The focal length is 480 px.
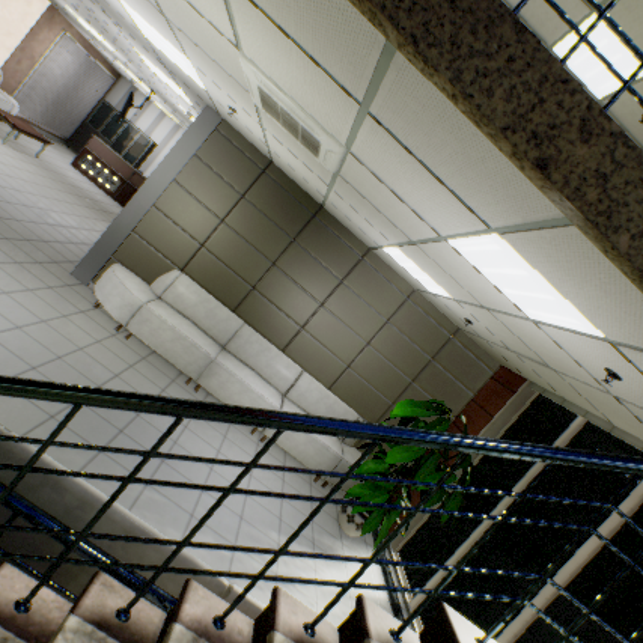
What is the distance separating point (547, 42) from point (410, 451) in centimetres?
570

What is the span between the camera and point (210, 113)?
7332 millimetres

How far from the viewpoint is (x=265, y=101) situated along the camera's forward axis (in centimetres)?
401

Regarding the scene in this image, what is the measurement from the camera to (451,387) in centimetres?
806

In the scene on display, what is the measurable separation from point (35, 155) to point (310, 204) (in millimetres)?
9409

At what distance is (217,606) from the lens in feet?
6.06

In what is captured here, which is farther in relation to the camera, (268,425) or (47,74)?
(47,74)

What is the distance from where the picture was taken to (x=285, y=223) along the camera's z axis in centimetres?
761

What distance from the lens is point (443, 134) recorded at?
218cm

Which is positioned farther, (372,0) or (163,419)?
(163,419)

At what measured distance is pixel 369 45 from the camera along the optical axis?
200 centimetres

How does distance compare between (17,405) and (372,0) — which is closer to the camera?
(372,0)

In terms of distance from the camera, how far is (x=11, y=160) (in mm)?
10868

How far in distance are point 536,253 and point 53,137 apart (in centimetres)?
1939

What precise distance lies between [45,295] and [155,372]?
64.6 inches

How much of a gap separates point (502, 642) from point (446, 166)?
4.59 metres

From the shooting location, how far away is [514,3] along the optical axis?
6291 millimetres

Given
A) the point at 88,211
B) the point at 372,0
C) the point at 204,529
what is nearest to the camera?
the point at 372,0

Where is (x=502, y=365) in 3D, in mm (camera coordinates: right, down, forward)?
(3049, 741, 7916)

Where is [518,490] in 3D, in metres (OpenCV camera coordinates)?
(2.46, 2.10, 5.81)

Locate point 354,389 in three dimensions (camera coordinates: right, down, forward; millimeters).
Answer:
(575, 1141, 7994)

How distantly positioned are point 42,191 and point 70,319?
5757 mm

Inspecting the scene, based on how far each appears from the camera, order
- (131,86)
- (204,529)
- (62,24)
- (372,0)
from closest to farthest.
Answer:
(372,0), (204,529), (62,24), (131,86)
